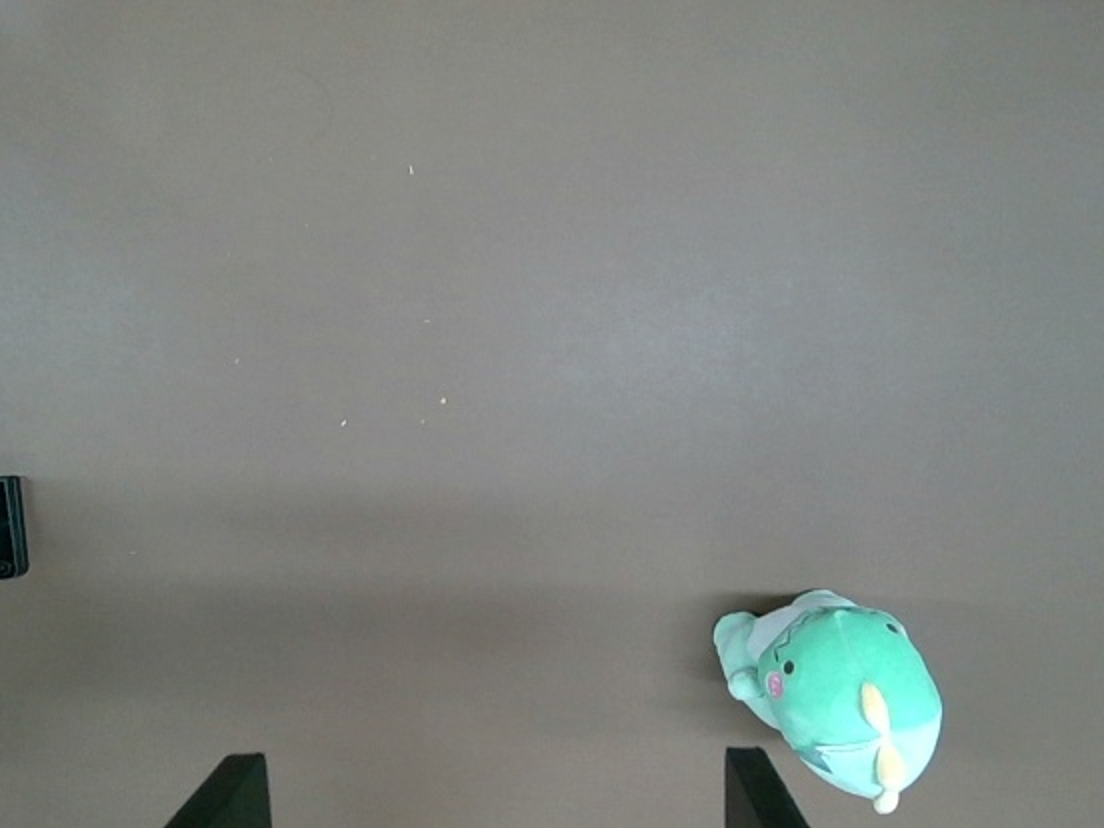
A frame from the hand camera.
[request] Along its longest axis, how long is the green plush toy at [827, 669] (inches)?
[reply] 5.5 in
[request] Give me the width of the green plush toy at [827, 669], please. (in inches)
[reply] 3.9 in
